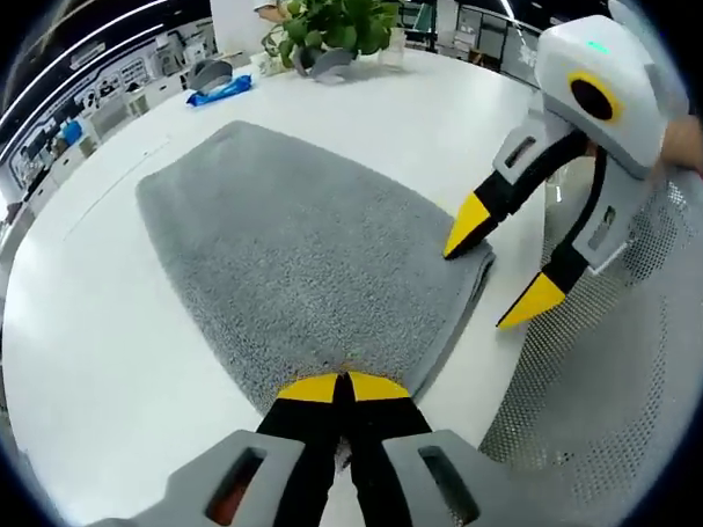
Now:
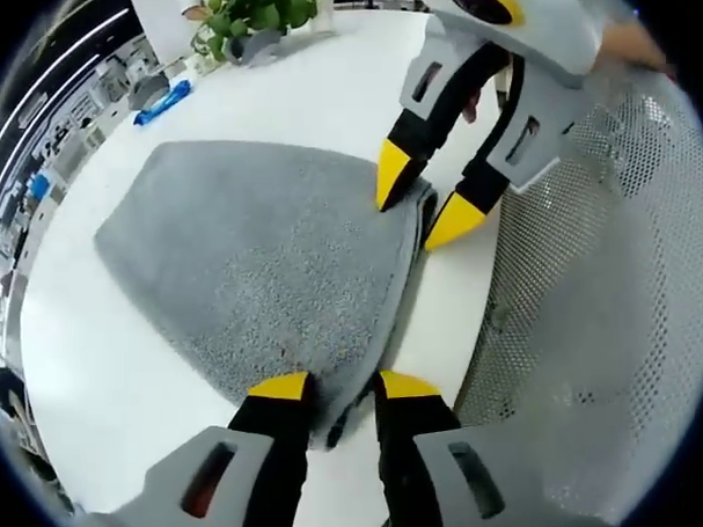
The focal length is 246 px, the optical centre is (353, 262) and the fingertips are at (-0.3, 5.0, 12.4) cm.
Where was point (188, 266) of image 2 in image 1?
[240, 250]
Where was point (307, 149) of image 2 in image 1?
[378, 174]
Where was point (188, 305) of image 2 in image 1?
[231, 287]
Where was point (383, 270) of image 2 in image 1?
[438, 315]
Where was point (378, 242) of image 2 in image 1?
[437, 287]
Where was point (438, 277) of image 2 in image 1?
[477, 333]
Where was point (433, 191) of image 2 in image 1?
[494, 256]
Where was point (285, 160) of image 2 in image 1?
[357, 177]
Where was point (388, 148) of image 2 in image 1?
[471, 202]
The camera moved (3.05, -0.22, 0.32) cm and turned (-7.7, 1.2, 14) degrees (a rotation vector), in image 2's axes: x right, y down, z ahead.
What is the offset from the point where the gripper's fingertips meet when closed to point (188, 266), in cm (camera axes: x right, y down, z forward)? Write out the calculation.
Match in image 1: (240, 250)
Lens distortion: too large to triangulate
Depth by eye ≈ 15.0 cm
Right of the camera ≈ -12.0 cm
Down from the camera ≈ 0.3 cm
Offset = (right, down, depth) − fingertips = (-12.0, 0.3, 15.0) − (-0.3, 5.0, 12.4) = (-11.7, -4.7, 2.6) cm
If I closed now, would that point be between the fingertips? no
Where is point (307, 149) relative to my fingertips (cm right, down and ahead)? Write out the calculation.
Match in image 1: (378, 174)
Lens distortion: too large to triangulate
Depth by eye ≈ 19.1 cm
Right of the camera ≈ -3.9 cm
Down from the camera ≈ -9.5 cm
Offset = (right, down, depth) − fingertips = (-3.9, -9.5, 19.1) − (-0.3, 5.0, 12.4) = (-3.6, -14.5, 6.7) cm
If I closed now, would that point be between the fingertips? no
